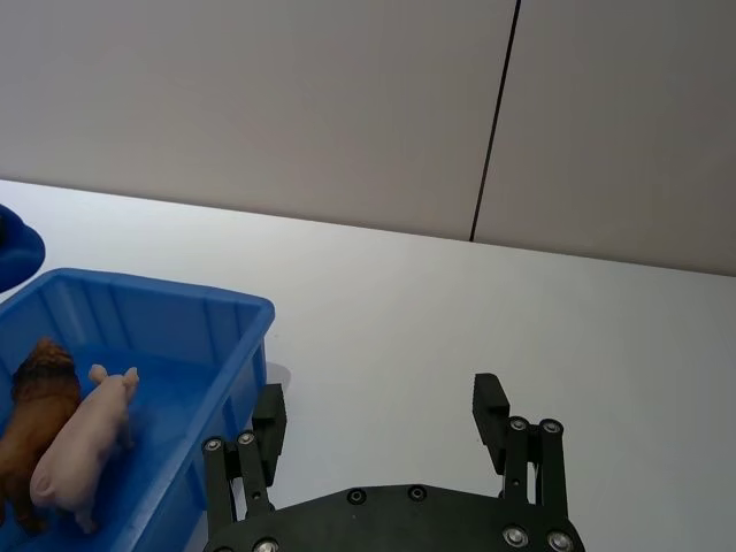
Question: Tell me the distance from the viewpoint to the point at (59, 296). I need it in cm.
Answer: 33.3

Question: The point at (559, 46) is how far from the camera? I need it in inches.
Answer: 16.6

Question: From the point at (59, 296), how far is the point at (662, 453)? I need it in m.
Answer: 0.449

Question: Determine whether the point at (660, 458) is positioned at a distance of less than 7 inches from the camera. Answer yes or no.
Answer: No.

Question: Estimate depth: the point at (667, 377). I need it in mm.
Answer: 373

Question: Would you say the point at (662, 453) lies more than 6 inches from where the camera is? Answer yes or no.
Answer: Yes.

